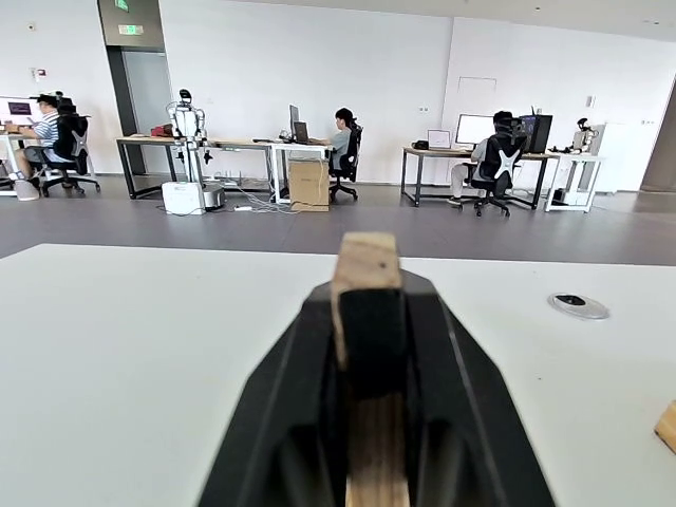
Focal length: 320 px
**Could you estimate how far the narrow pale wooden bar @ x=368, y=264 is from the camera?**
71 mm

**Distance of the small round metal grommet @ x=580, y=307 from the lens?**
333 mm

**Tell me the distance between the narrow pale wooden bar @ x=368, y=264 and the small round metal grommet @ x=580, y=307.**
352 mm

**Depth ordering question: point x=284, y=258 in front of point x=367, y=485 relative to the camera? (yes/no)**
No

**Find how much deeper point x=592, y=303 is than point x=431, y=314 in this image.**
272 mm

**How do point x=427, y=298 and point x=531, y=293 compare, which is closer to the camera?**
Point x=427, y=298

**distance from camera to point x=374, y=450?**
70 mm

